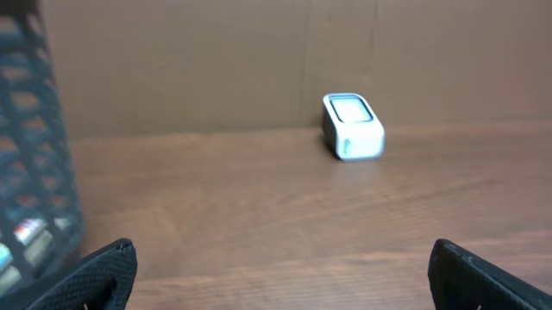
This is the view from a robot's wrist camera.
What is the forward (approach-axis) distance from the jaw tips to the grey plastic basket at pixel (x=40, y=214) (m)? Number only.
0.114

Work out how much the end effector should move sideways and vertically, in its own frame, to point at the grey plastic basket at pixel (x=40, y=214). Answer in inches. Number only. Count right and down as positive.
[-7.7, 2.9]

